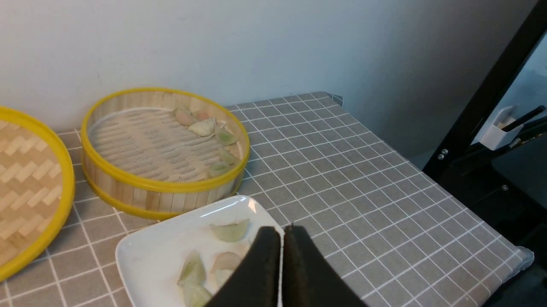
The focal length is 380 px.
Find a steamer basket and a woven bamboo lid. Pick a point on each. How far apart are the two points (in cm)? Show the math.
Steamer basket: at (147, 159), depth ≈ 61.3 cm
Woven bamboo lid: at (36, 172), depth ≈ 50.9 cm
Offset in the image plane ≈ 11.1 cm
Depth offset = 61.3 − 50.9 = 10.4 cm
Total distance = √(offset in the image plane² + depth offset²) = √(11.1² + 10.4²) = 15.2 cm
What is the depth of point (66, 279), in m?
0.459
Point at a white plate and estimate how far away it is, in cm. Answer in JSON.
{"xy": [152, 250], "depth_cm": 51.2}
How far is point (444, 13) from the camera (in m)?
1.126
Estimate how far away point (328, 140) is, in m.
0.859
